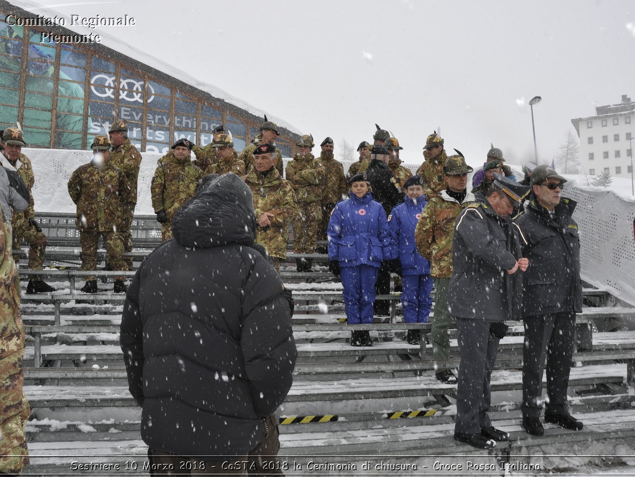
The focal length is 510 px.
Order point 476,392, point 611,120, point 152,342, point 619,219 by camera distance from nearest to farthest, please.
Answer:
point 152,342 → point 476,392 → point 619,219 → point 611,120

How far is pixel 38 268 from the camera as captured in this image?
7.48 meters

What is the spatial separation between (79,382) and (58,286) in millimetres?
3445

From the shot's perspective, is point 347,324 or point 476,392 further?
point 347,324

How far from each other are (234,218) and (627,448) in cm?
446

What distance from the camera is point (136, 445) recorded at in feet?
13.1

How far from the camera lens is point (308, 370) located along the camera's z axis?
4898 mm

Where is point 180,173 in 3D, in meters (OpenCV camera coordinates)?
(-2.26, -1.07, 8.41)

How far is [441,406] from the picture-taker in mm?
4997

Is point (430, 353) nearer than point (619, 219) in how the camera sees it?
Yes

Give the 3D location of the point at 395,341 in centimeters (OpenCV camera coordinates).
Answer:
(96, 127, 637)

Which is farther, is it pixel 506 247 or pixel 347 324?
pixel 347 324

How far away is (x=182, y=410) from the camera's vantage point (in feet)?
6.83

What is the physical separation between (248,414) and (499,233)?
9.86ft

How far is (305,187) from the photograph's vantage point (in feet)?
30.8

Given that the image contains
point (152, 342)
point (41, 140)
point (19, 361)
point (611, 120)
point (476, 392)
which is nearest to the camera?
point (19, 361)

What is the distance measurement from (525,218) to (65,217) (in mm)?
10018

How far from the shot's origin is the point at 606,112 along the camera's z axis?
6078 centimetres

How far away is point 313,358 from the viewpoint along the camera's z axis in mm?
5891

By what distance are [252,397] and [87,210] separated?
6.64 meters

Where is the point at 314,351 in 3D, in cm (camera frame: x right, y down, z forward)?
(-3, 121, 546)

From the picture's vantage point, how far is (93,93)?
802 inches

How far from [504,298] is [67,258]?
7840 millimetres
